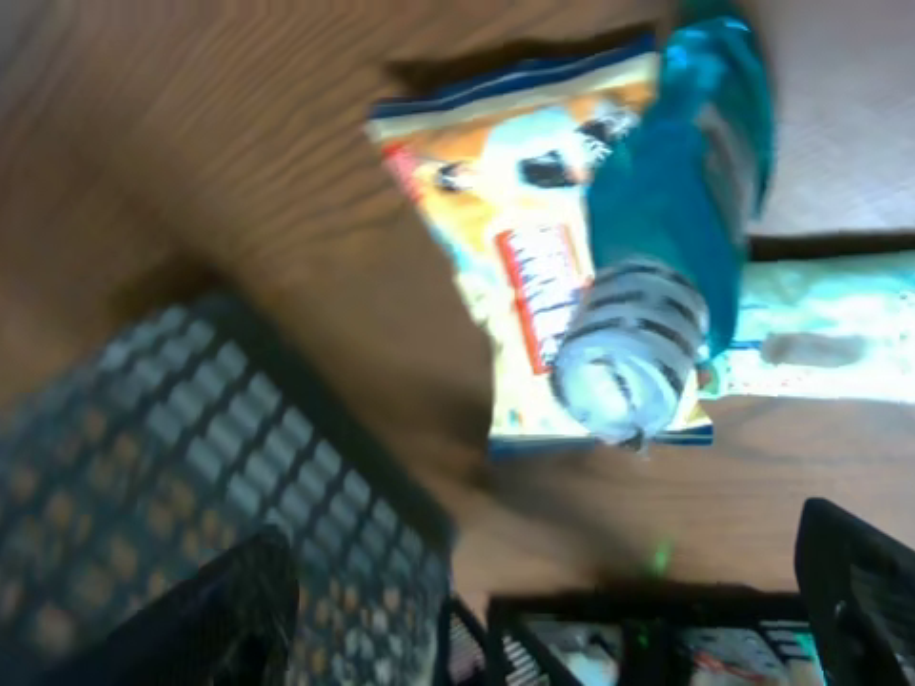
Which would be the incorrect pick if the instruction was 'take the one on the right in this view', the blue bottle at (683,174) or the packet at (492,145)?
the packet
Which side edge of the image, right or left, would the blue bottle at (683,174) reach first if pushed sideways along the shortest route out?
right
